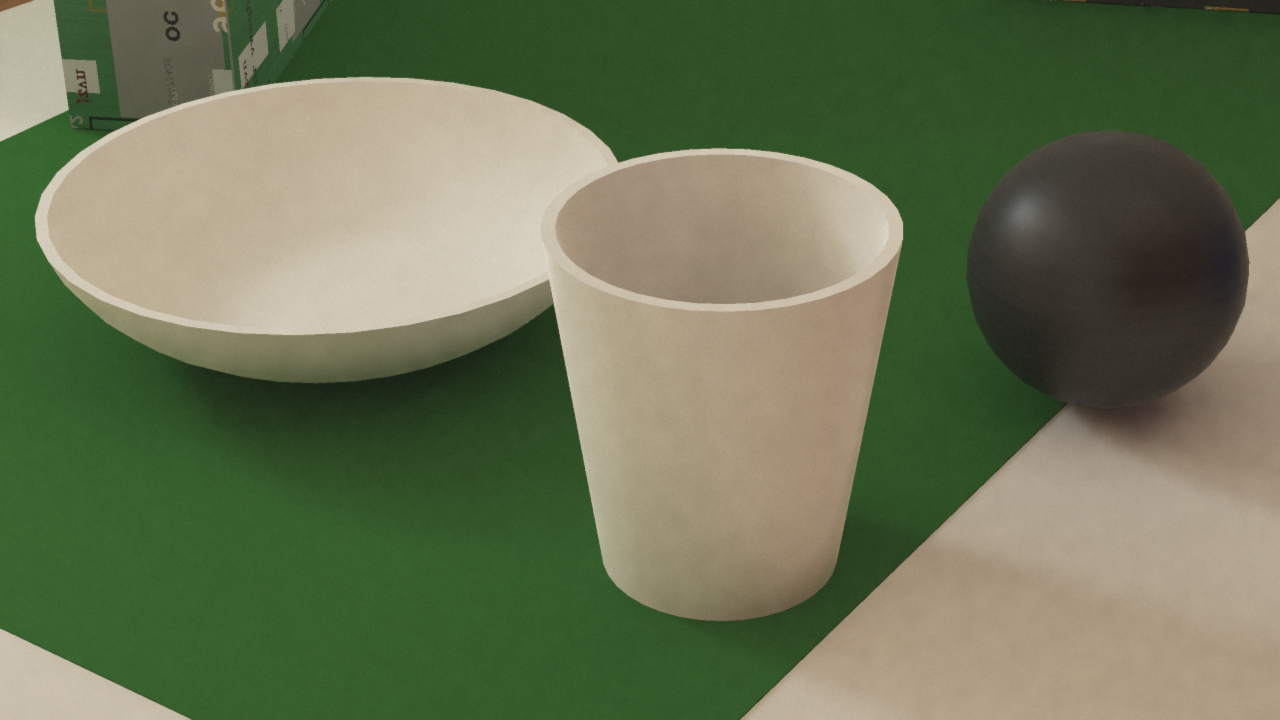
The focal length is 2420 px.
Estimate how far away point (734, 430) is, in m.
0.484
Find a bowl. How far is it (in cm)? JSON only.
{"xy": [318, 225], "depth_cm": 67.1}
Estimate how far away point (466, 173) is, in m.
0.674
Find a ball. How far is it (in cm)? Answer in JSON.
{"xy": [1107, 269], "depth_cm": 54.9}
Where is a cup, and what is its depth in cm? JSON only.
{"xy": [721, 388], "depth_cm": 47.7}
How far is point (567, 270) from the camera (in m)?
0.481
